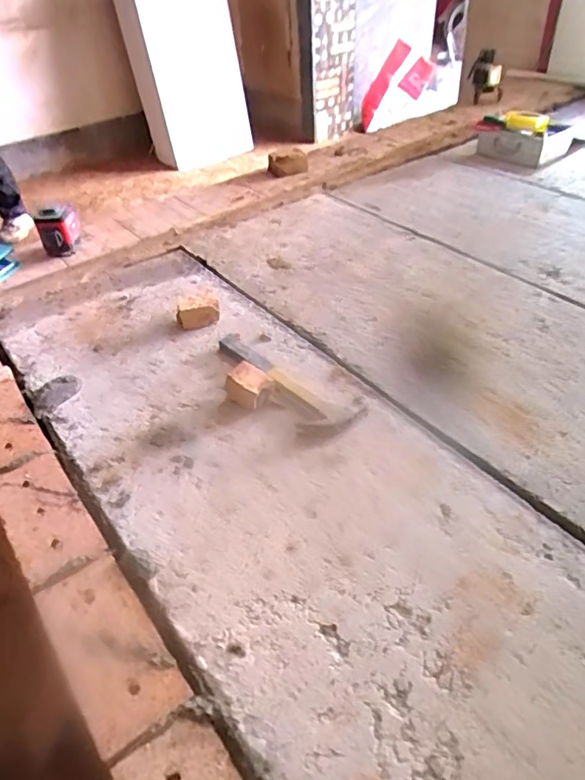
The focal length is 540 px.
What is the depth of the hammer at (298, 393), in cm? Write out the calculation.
Opposite edges: (218, 342), (361, 415)
Real size parallel to the image plane ≈ 29.1 cm
Size in pixels = sqrt((361 - 218)^2 + (415 - 342)^2) = 161 px
Distance = focal length * real size / size in pixels = 540 * 29.1 / 161 = 97.6 cm
